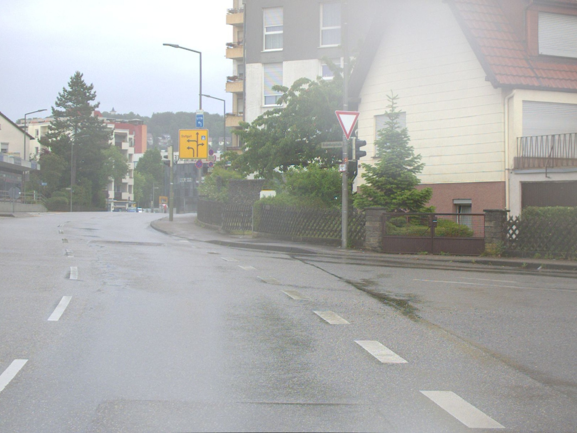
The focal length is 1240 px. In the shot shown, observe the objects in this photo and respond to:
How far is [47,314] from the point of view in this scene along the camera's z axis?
14239 millimetres

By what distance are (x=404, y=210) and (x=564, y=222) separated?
5009mm

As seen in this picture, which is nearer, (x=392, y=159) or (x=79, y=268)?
(x=79, y=268)

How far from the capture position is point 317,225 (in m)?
33.4

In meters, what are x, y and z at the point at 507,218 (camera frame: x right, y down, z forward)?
(5.09, 0.04, 28.84)

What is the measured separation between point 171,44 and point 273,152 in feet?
71.6

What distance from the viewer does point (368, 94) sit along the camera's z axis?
128 feet

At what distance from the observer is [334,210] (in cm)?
3599

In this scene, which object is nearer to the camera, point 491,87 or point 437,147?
point 491,87

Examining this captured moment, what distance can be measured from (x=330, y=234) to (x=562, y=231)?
689 cm

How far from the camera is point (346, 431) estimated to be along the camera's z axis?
7969mm

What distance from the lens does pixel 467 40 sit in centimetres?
3447

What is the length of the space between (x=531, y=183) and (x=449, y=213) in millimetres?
3633

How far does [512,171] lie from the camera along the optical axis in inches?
1290

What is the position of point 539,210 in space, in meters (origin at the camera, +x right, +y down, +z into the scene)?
(5.90, -0.13, 29.18)

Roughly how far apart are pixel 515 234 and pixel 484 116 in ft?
19.3

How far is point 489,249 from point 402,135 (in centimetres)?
461

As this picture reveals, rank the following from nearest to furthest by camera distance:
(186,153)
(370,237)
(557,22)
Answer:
(370,237) < (557,22) < (186,153)

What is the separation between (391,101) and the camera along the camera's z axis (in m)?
37.9

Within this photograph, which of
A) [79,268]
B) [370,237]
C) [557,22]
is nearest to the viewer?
[79,268]

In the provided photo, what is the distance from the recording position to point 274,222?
117 ft

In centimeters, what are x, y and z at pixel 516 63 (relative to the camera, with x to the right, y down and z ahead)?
(609, -406, 3302)

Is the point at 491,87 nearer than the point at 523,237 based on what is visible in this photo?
No
